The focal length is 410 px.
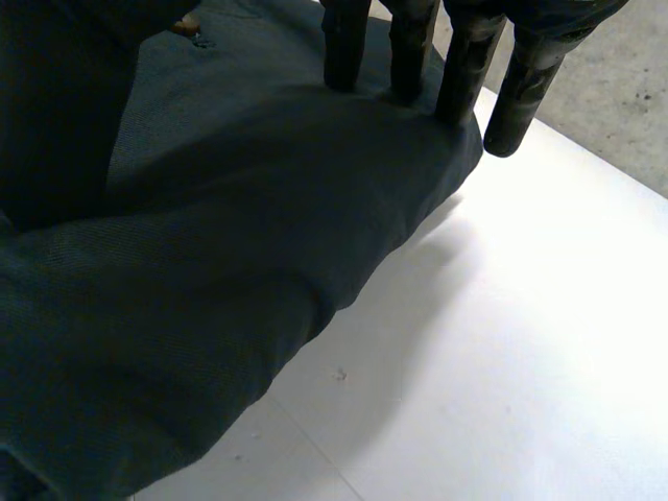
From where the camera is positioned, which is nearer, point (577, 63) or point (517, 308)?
point (517, 308)

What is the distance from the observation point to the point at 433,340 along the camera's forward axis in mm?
283

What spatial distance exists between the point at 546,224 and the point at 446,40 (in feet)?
1.113

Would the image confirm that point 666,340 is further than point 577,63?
No

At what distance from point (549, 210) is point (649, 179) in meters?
0.189

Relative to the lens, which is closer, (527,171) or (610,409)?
(610,409)

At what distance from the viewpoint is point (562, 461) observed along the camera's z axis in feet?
0.799

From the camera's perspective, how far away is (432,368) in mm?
269

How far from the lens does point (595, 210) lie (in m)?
0.424

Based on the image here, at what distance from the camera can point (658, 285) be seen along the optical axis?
0.366 meters

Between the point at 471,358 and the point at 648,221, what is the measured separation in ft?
1.002

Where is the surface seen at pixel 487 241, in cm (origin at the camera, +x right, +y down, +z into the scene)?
(13.7, -0.5, 35.8)

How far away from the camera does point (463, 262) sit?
1.105ft

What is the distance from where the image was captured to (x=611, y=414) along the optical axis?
270 mm

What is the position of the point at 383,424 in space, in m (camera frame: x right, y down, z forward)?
(0.031, 0.103, 0.239)

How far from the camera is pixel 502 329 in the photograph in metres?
0.301

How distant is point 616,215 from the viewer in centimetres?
42.7

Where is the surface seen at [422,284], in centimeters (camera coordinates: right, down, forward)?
(7.0, 2.8, 31.4)

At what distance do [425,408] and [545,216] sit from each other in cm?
24.7

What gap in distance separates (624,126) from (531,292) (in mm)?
305

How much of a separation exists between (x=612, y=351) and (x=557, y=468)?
4.47 inches
